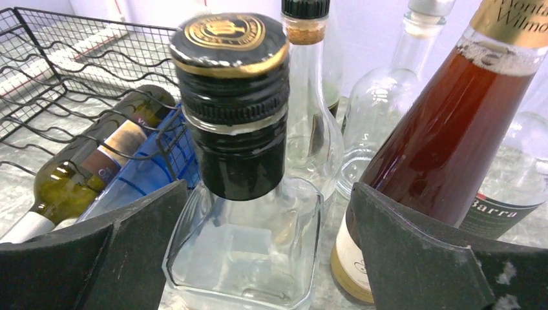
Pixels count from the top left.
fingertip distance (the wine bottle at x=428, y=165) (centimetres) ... 8.9
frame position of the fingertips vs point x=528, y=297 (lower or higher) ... higher
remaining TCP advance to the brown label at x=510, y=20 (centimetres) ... 2.1
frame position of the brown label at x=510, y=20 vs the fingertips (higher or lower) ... higher
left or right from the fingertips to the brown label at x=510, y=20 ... right
